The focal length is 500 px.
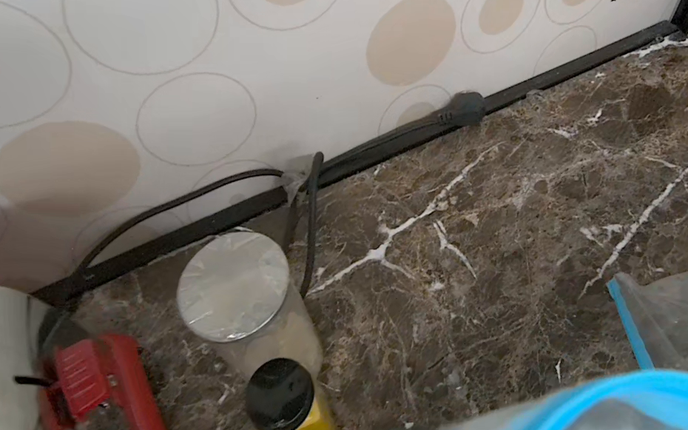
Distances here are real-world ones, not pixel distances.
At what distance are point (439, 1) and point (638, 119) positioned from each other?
0.28 metres

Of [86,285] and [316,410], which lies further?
[86,285]

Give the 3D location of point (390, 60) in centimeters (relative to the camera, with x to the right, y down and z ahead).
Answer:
(5.2, -15.5, 51.6)

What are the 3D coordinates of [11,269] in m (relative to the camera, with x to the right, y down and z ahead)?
(-0.307, 0.044, 0.534)

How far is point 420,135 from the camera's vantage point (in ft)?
1.89

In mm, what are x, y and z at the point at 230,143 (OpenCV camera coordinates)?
(-110, -69, 524)

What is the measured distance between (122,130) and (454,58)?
1.122 feet

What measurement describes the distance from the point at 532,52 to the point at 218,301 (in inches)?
18.54

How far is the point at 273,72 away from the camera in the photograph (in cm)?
47.8

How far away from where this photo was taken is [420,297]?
47.1 centimetres

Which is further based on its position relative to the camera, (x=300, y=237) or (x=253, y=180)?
(x=253, y=180)

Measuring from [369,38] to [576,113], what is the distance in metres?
0.27

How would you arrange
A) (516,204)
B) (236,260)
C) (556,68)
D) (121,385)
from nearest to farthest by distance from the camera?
(236,260)
(121,385)
(516,204)
(556,68)

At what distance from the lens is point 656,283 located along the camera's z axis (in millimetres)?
396

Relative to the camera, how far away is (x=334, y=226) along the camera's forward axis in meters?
0.52

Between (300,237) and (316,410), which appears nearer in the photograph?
(316,410)

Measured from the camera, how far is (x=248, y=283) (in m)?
0.33

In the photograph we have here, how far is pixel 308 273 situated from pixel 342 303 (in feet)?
0.14

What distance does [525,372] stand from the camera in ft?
1.39

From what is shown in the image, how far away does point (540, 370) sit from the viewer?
42.2cm

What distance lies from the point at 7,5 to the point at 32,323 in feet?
0.64

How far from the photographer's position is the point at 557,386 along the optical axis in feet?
1.35

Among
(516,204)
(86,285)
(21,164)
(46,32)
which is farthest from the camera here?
(86,285)
